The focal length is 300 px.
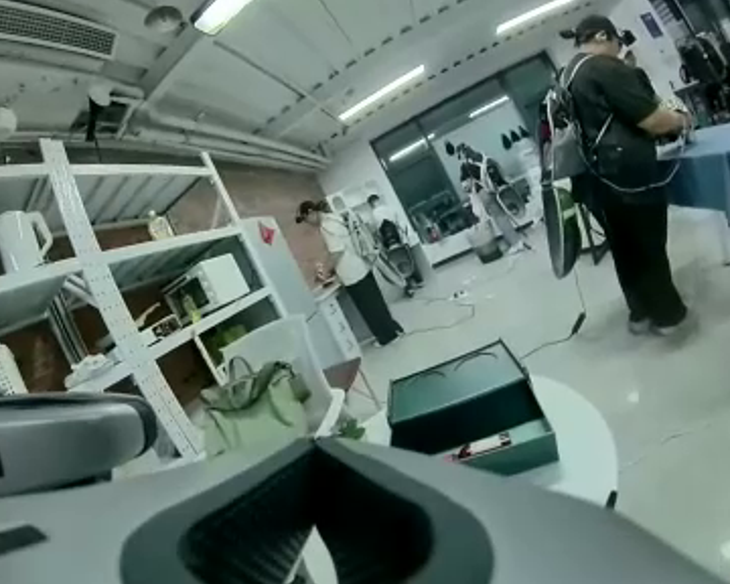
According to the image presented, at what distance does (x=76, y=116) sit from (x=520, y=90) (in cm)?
528.6

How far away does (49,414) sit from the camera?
7.3cm

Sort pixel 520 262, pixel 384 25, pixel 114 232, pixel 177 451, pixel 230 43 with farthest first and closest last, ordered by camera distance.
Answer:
pixel 520 262
pixel 384 25
pixel 230 43
pixel 114 232
pixel 177 451

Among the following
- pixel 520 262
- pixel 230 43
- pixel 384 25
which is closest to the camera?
pixel 230 43

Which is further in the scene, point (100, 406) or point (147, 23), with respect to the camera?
point (147, 23)

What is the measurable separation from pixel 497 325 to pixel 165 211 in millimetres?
2567

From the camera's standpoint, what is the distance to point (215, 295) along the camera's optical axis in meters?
1.425

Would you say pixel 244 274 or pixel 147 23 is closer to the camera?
pixel 147 23

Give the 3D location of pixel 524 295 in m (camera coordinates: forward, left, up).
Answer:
(2.510, -1.350, -0.029)

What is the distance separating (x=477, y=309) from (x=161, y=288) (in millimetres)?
2507

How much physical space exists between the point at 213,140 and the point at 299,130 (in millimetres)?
1766

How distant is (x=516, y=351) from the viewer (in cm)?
182.4

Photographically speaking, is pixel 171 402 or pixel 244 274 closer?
pixel 171 402

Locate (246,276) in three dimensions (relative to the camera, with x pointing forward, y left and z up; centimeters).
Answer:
(183.2, 74.8, 9.6)

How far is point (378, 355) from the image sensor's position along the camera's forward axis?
2720mm

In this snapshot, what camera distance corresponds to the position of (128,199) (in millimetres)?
1374

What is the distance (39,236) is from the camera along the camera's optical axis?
2.416ft

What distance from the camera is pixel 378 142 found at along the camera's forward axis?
4497 mm

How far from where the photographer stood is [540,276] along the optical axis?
8.797ft

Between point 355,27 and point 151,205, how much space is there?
2.476 metres

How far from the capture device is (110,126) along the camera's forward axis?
1.533 m

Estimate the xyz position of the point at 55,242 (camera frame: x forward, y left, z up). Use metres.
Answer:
(1.136, 1.648, 0.268)

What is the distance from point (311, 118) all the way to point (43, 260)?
149.16 inches
